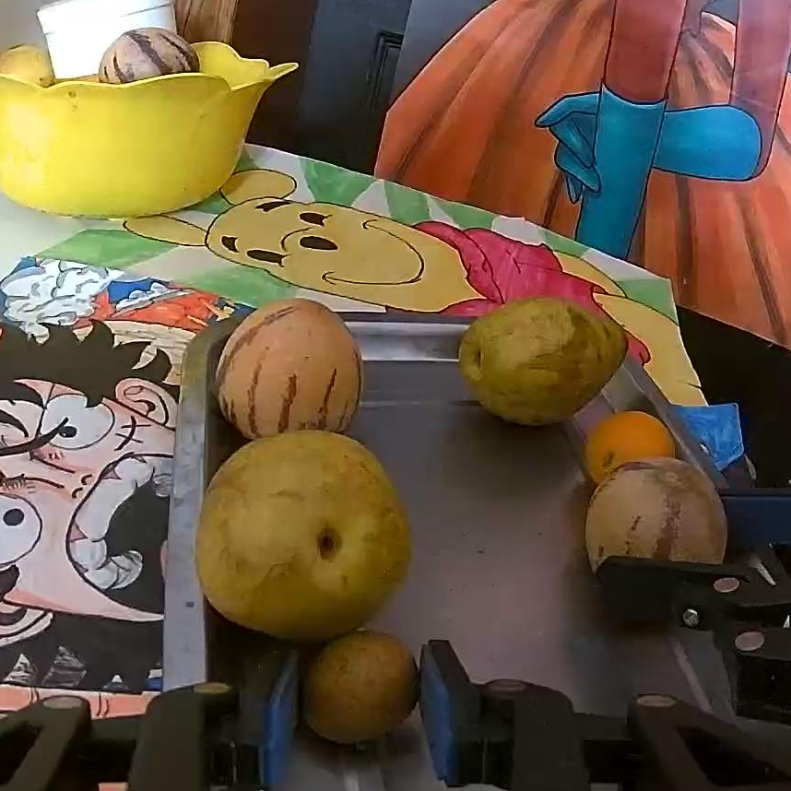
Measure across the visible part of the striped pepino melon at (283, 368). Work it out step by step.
True size ≈ 5.0 cm
Edge pixels: (215, 374), (361, 362)
Size in pixels = √((361 - 215)² + (374 - 362)²) = 146 px
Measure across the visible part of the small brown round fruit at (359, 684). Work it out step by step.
True size ≈ 2.7 cm
Edge pixels: (357, 745), (362, 629)
Size in pixels = √((362 - 357)² + (745 - 629)²) = 116 px
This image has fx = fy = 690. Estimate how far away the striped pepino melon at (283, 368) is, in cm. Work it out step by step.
Depth = focal length · true size / size in pixels = 690 · 5.0 / 146 = 23.6 cm
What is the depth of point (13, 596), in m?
0.174
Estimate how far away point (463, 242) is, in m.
0.445
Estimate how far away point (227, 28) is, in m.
0.439
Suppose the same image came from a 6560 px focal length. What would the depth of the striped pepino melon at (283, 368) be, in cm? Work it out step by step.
Depth = focal length · true size / size in pixels = 6560 · 5.0 / 146 = 224.7 cm
